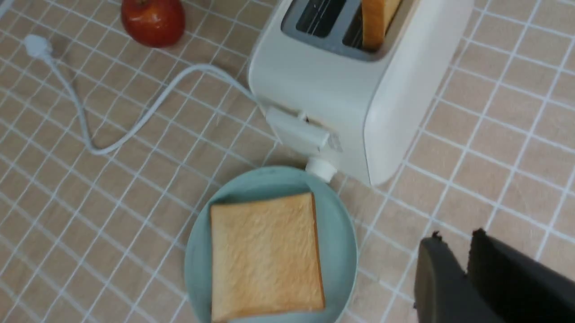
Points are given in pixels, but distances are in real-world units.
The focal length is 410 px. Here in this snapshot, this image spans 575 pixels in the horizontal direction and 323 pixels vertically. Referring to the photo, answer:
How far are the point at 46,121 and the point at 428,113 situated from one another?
0.54 meters

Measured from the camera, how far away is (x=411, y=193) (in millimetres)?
434

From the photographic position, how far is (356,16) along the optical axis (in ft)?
1.06

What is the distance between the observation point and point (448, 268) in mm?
93

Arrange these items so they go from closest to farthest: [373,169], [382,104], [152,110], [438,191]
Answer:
[382,104] < [373,169] < [438,191] < [152,110]

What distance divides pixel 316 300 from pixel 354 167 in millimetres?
128

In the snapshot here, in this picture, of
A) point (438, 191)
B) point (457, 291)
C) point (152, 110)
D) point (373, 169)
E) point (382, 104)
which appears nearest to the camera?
point (457, 291)

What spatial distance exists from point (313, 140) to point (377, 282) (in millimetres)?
179

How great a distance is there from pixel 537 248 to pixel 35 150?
651 mm

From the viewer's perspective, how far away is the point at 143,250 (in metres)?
0.49

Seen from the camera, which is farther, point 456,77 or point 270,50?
point 456,77

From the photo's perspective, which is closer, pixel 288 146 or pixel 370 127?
pixel 370 127

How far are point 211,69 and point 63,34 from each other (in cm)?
31.5

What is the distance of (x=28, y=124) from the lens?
2.037 feet

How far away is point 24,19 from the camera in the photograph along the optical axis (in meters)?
0.71

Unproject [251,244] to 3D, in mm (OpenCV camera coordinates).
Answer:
(-45, 76, 409)

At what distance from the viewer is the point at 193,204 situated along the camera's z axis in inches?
19.24

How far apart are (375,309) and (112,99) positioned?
45.5cm

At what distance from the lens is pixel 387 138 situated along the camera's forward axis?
31.7 cm

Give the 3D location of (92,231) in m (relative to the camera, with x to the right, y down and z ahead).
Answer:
(-0.258, 0.080, 0.520)

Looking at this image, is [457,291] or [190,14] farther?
[190,14]

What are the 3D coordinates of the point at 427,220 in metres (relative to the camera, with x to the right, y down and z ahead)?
(0.135, 0.053, 0.420)

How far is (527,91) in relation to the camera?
43.8 centimetres
